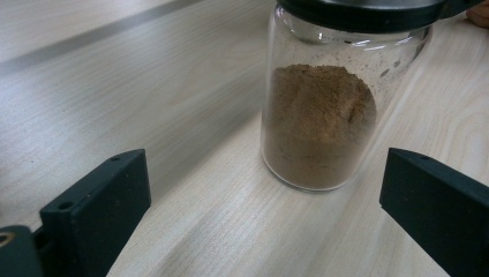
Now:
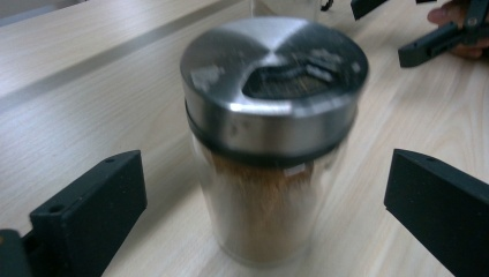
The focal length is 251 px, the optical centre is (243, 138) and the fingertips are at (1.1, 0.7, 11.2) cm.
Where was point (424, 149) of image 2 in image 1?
[456, 106]
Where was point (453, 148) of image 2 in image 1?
[482, 105]
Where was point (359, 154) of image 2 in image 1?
[396, 104]
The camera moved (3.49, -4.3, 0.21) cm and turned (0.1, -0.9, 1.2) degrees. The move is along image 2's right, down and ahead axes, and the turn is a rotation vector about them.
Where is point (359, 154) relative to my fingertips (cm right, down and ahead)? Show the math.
Same point in image 1: (396, 104)
Lens distortion: small
Corrected for the turn = (396, 104) rotated by (-0.1, 0.9, -1.2) degrees = (401, 101)
Shift in y = 101 - 154 = -53 px
Pixels from centre = 101 - 138 = -37 px
Depth = (focal length * move down - pixels from centre * move ahead) / shift = (251 * (-4.3) - (-37) * 0.21) / (-53) = (-1079.3 - (-7.77)) / (-53) = -1071.53 / (-53) = 20.2 cm
Right of the camera = (x - centre x) * depth / focal length = (359 - 243) * 20.2 / 251 = 9.3 cm
Down from the camera = (y - centre y) * depth / focal length = (154 - 138) * 20.2 / 251 = 1.3 cm
Offset = (right, down, depth) - fingertips = (9.3, 1.3, 20.2) - (1.1, 0.7, 11.2) = (8.2, 0.6, 9.0) cm
Would closing now pinch that exact spot? no
